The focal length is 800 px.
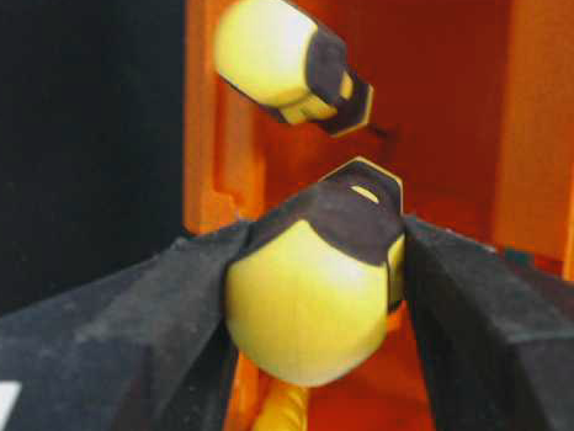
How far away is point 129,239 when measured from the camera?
0.423 m

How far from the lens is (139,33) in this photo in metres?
0.405

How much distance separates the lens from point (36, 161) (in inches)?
13.86

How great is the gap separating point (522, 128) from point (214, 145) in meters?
0.081

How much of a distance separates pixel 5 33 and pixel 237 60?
0.184 meters

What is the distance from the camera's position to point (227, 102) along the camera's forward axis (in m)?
0.217

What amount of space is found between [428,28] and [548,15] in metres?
0.147

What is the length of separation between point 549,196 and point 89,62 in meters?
0.247

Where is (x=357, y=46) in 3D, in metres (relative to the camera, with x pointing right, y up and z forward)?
(0.031, 0.073, 0.346)

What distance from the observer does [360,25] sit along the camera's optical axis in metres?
0.340

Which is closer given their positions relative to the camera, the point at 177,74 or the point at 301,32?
the point at 301,32

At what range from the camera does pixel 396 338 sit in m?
0.377

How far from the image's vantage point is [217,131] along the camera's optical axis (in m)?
0.217

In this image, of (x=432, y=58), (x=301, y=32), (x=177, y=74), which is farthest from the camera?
(x=177, y=74)

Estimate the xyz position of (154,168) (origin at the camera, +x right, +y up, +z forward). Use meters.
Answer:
(-0.071, 0.026, 0.433)

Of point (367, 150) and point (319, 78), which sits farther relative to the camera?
point (367, 150)

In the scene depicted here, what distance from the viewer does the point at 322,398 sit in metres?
0.373

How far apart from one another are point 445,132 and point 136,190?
16.9 centimetres

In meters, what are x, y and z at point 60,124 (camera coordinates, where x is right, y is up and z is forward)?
(-0.102, 0.041, 0.363)

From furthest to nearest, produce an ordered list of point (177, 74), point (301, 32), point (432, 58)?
point (177, 74) → point (432, 58) → point (301, 32)

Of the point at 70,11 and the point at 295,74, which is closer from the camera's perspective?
the point at 295,74

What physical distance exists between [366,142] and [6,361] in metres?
0.277

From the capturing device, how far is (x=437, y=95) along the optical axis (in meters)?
0.340
